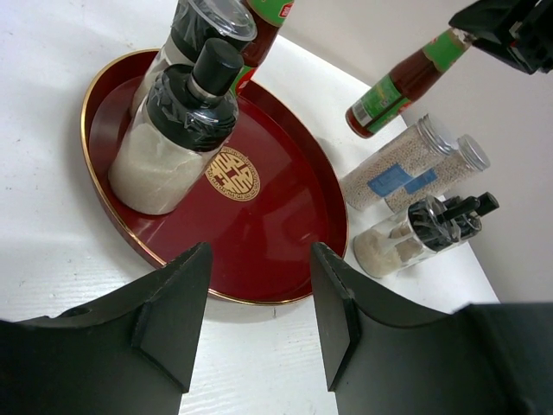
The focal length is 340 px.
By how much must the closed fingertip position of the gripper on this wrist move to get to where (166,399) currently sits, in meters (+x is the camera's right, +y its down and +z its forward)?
(-0.024, 0.035, -0.058)

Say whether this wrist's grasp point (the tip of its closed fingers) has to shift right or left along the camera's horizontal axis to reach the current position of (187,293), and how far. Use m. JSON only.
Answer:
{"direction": "left", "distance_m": 0.023}

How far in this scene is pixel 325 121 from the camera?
570 millimetres

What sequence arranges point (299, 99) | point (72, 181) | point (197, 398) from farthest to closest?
1. point (299, 99)
2. point (72, 181)
3. point (197, 398)

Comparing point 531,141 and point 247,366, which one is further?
point 531,141

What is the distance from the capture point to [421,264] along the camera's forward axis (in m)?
0.524

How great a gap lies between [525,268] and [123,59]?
0.777 metres

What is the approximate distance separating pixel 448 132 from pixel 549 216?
40.4cm

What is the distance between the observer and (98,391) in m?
0.061

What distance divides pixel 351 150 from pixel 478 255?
406mm

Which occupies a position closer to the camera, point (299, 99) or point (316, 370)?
point (316, 370)

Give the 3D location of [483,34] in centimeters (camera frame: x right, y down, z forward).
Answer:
(21.6, -18.0, 33.7)

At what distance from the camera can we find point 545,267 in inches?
25.13

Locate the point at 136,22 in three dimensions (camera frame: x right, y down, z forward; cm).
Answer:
(-15.9, -22.6, 39.8)

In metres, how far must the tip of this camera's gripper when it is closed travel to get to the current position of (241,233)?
0.180

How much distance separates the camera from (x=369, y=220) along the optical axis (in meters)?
0.496

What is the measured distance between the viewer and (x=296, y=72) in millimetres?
599

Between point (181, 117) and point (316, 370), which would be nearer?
point (181, 117)

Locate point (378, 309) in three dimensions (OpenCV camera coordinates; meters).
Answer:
(0.023, 0.021, 0.073)

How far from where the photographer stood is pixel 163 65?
271mm

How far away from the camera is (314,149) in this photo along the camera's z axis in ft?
1.503

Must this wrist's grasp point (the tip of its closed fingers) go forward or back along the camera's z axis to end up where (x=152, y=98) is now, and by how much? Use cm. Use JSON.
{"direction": "forward", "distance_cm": 5.7}

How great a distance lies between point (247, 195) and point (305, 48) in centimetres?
48.8

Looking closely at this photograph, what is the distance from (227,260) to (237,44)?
17.6 cm

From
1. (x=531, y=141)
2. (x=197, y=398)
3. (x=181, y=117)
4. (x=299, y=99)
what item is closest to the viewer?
(x=181, y=117)

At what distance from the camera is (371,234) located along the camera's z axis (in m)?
0.419

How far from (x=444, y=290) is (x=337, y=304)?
521 millimetres
